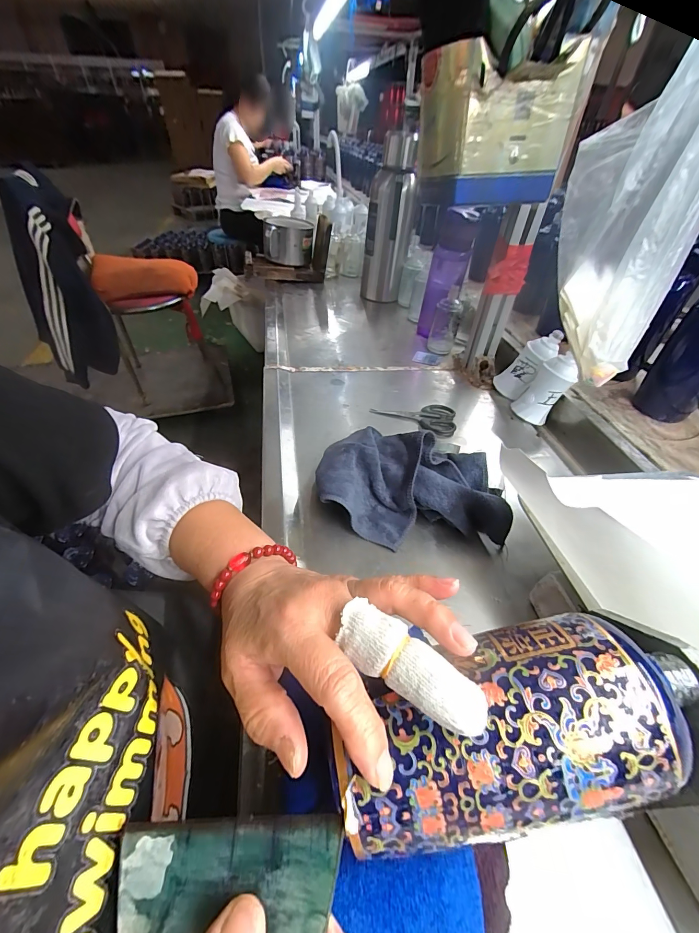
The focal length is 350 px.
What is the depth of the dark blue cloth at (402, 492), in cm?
42.0
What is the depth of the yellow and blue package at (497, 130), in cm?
45.8
